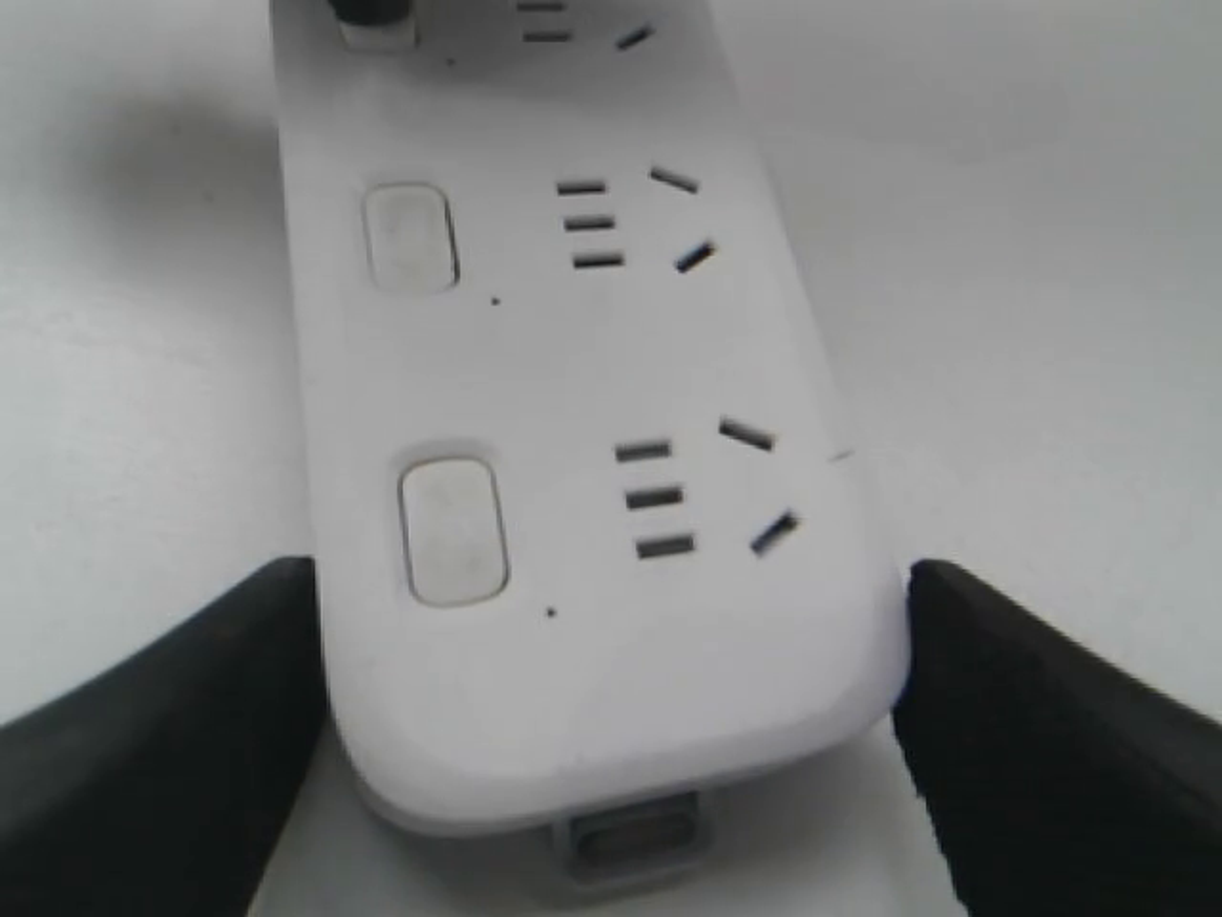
Does the switch at [451, 507] measure wider than 3 cm across? (yes/no)
no
Kindly provide the distance between the power strip at [608, 581] and the switch at [451, 507]. Use centimetres.
2.0 cm
distance from camera to the switch at [451, 507]? Use centimetres.
11.1 cm
How much does the switch at [451, 507] measure along its longest side? Use centimetres.
1.8 cm
please estimate depth for the power strip at [608, 581]
Use centimetres.
11.0 cm
